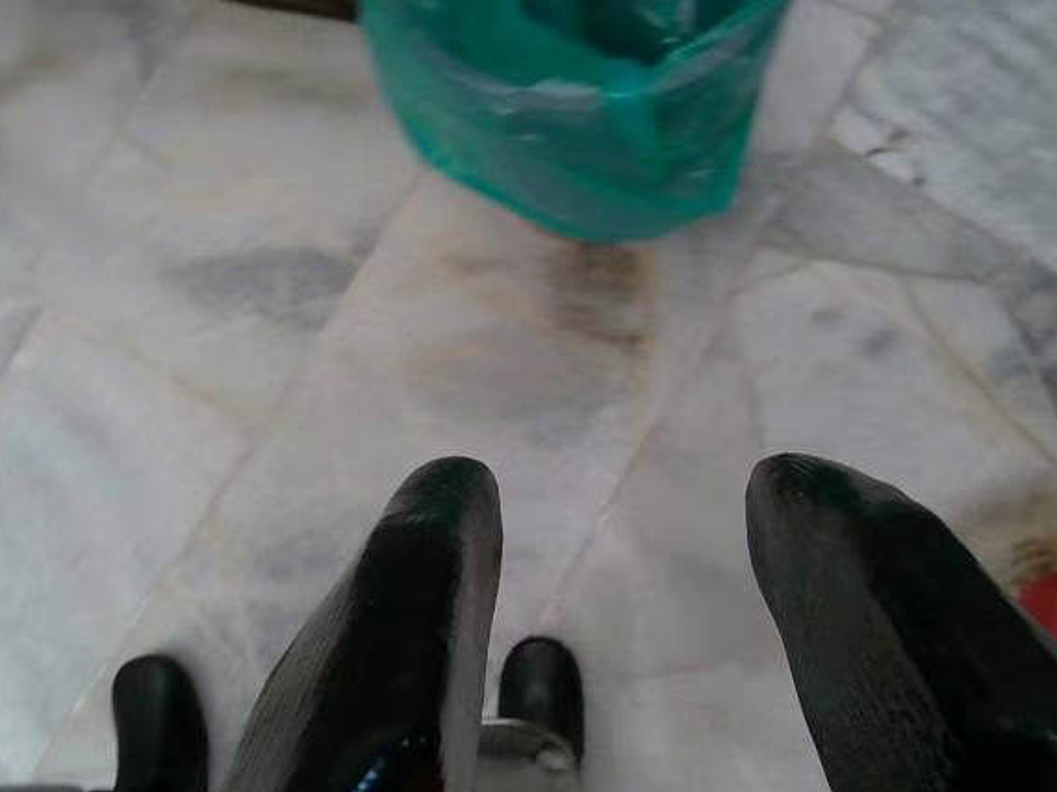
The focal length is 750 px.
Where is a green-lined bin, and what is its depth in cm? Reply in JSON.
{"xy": [573, 95], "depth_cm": 42.6}
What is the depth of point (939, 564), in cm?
6.6
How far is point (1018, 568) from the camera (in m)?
0.634
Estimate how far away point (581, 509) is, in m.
0.660
